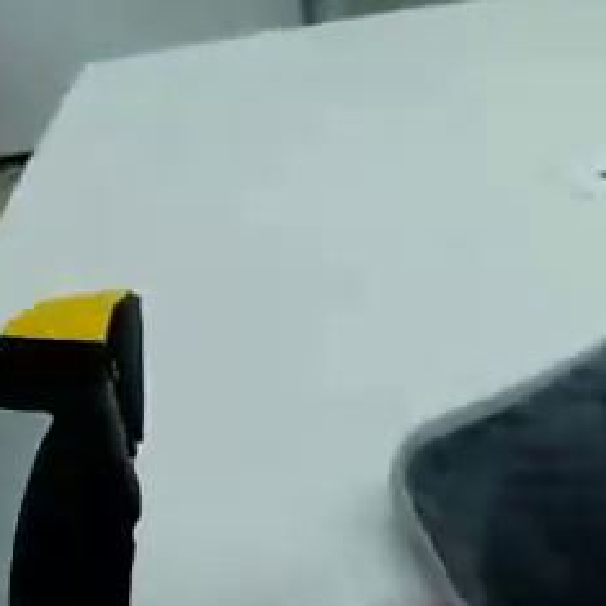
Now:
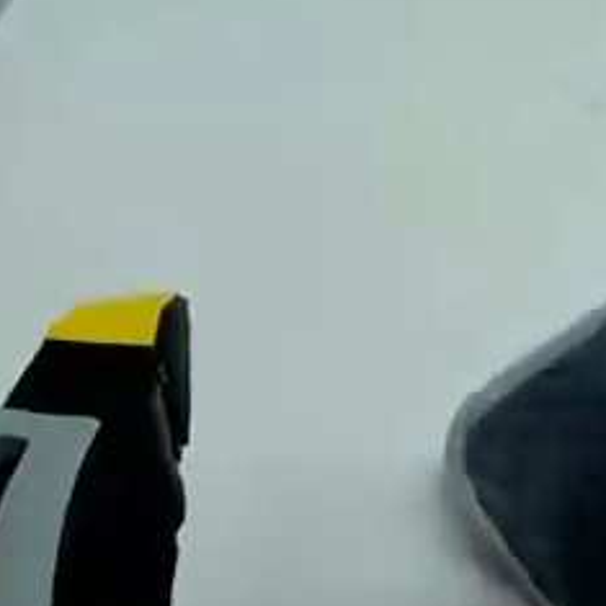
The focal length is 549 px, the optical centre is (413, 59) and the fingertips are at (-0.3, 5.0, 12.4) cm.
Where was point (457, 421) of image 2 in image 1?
[403, 448]
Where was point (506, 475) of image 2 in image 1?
[447, 495]
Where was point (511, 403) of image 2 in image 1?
[456, 439]
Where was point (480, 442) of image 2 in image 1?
[425, 465]
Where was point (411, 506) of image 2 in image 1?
[362, 517]
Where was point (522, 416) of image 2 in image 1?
[465, 449]
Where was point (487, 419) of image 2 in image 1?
[432, 447]
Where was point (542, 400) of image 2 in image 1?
[486, 439]
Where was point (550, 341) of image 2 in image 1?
[499, 393]
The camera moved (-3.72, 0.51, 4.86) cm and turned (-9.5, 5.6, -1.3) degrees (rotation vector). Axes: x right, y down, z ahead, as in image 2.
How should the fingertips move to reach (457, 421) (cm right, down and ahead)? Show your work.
Match in image 1: (403, 448)
Lens distortion: too large to triangulate
Estimated depth ≈ 14.6 cm
Right of the camera ≈ 1.4 cm
Down from the camera ≈ 11.5 cm
From the fingertips = (right, down, depth) − fingertips = (1.4, 11.5, 14.6) − (-0.3, 5.0, 12.4) = (1.7, 6.5, 2.2) cm
If I closed now, would that point be between the fingertips? no
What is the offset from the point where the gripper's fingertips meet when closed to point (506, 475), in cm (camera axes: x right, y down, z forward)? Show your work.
Match in image 1: (447, 495)
Lens distortion: too large to triangulate
Estimated depth ≈ 13.2 cm
Right of the camera ≈ 2.9 cm
Down from the camera ≈ 12.9 cm
From the fingertips = (right, down, depth) − fingertips = (2.9, 12.9, 13.2) − (-0.3, 5.0, 12.4) = (3.2, 7.9, 0.8) cm
If I closed now, would that point be between the fingertips? no
